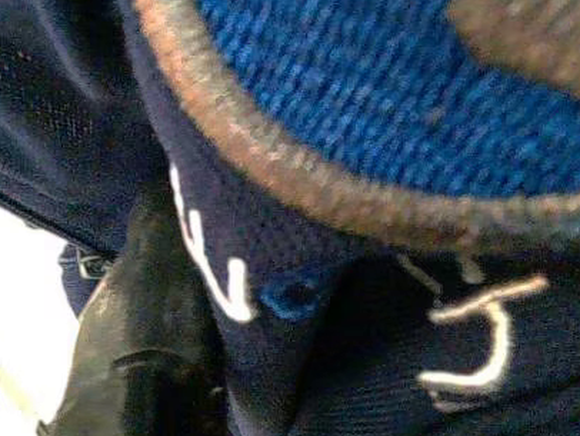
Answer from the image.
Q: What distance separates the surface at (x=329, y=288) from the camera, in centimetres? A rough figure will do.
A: 6 centimetres
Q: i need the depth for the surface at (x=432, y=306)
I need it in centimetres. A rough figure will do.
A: 6 centimetres
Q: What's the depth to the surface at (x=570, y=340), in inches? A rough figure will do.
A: 2 inches
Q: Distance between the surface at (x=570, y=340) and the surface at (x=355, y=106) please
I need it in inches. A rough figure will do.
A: 1 inch
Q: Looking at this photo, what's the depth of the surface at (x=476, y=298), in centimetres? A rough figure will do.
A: 6 centimetres
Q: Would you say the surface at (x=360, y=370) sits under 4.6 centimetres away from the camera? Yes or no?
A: no
